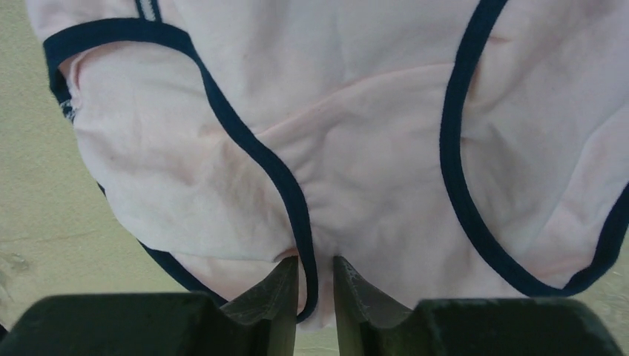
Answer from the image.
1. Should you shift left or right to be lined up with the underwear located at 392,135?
right
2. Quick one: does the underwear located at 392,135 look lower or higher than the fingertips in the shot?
higher
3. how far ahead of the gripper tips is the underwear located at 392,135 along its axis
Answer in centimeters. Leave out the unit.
1.9
